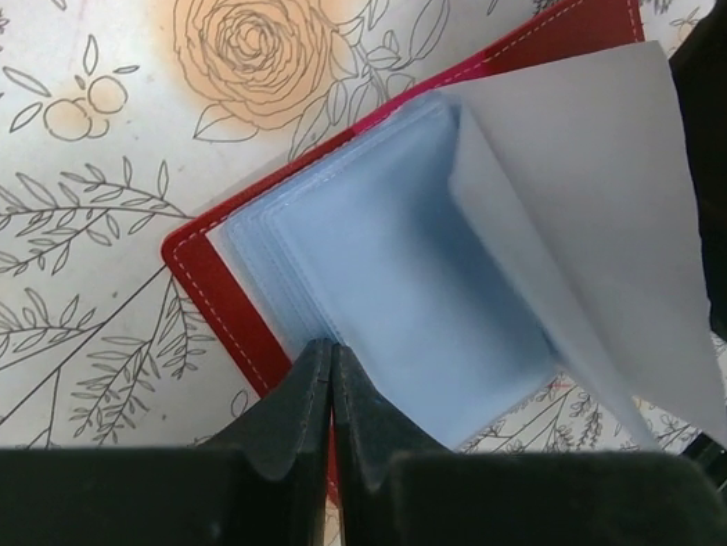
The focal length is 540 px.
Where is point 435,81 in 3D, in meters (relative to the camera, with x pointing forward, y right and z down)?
(0.155, 0.020, -0.054)

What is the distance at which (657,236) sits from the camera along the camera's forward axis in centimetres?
12.0

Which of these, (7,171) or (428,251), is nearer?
(7,171)

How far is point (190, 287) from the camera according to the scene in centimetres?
13.9

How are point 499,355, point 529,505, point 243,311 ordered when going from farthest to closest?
point 499,355 → point 243,311 → point 529,505

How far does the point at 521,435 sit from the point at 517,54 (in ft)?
0.42

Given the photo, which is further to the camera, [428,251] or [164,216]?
[428,251]

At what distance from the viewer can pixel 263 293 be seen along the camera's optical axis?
14.5 centimetres

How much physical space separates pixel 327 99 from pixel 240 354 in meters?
0.07

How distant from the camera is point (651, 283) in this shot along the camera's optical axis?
126mm

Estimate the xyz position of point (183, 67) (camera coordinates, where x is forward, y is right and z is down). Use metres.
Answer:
(0.127, -0.043, -0.049)

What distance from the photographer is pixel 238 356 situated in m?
0.15

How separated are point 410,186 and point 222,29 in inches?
2.42

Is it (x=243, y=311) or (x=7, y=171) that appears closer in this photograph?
(x=7, y=171)

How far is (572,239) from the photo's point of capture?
0.14 m

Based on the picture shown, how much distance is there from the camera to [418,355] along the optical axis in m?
0.16

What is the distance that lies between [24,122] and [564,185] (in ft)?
0.41

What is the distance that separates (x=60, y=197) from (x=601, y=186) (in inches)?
4.90

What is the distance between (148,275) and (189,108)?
4.2cm

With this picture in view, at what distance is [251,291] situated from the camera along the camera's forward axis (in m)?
0.14

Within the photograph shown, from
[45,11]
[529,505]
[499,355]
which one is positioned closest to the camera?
[529,505]

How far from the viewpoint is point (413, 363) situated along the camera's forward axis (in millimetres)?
161

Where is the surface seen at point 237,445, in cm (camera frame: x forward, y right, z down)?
(7.7, -1.8, 2.5)
